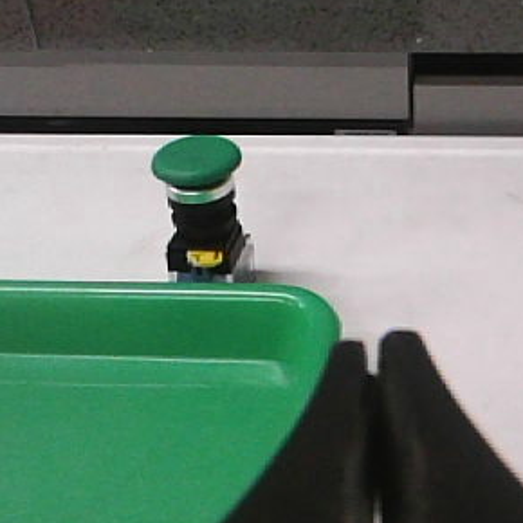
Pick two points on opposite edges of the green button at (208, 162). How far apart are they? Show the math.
Real size ≈ 3.7 cm
Opposite edges: (152, 162), (240, 162)
Size in pixels = 240 - 152 = 88 px
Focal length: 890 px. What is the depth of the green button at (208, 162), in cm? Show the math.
Distance = focal length * real size / size in pixels = 890 * 3.7 / 88 = 37.4 cm
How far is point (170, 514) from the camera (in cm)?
30.9
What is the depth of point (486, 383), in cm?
36.2
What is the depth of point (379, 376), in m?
0.10
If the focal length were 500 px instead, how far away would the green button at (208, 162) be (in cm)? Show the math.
Distance = focal length * real size / size in pixels = 500 * 3.7 / 88 = 21.0 cm
